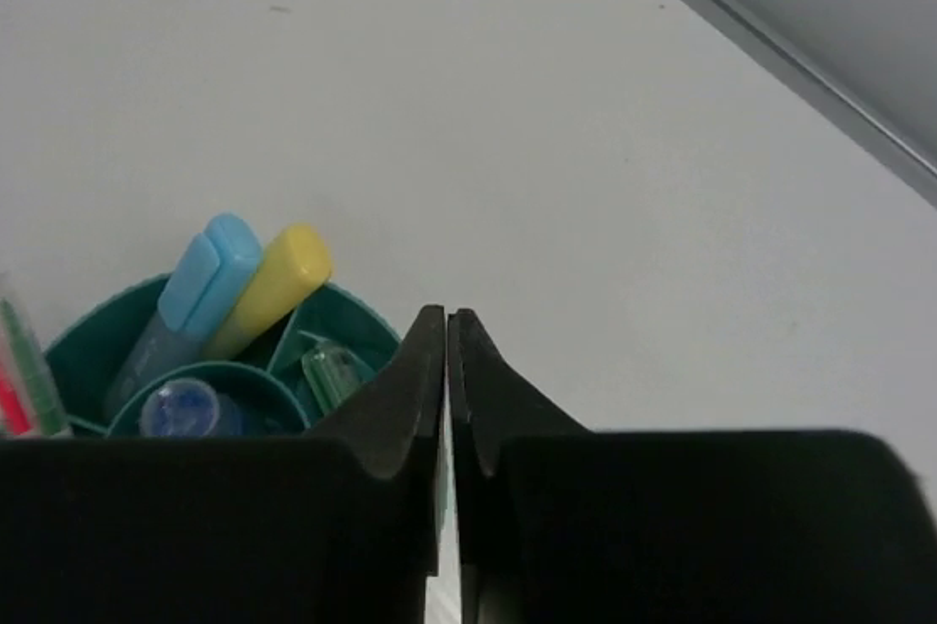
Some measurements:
So is the metal strip at (750, 34) left of the fingers, or right of them?
[A] left
[B] right
B
Tool tip moves 600 mm along its heading. Still short of the metal strip at (750, 34) afterwards?
[A] Yes
[B] No
B
What distance is the green marker at (328, 371) from the camera at?
[A] 533 mm
[B] 271 mm
[C] 138 mm
[D] 1050 mm
B
